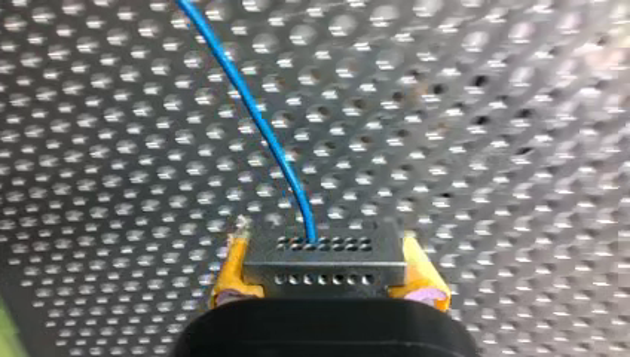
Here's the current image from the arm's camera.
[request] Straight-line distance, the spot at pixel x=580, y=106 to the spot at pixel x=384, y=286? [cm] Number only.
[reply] 16
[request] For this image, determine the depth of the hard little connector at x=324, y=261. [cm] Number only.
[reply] 11
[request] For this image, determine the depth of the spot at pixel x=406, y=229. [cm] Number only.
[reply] 26
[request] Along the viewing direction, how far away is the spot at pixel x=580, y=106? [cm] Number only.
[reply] 21
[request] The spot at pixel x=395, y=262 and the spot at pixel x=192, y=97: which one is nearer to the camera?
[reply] spot at pixel x=395, y=262
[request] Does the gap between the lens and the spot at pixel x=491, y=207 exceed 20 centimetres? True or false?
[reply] true
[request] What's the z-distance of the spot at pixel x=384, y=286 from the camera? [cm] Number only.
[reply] 11
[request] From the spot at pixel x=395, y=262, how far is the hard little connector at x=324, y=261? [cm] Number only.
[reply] 2
